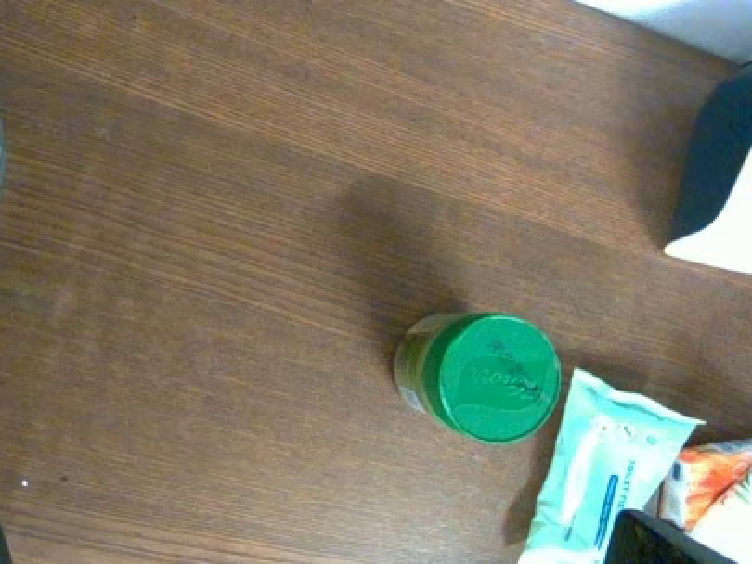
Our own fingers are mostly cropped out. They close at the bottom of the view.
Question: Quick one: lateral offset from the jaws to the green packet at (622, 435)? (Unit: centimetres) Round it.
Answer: Best guess: 19cm right.

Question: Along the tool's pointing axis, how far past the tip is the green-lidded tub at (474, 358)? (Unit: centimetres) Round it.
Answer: 19cm forward.

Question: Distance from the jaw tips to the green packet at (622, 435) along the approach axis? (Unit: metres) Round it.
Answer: Estimated 0.24m.

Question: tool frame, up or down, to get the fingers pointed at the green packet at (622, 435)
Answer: It's down in the gripper's frame.

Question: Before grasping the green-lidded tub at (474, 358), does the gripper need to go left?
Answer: No.

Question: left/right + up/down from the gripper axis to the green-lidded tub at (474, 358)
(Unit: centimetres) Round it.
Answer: Go 8cm right and 7cm down.

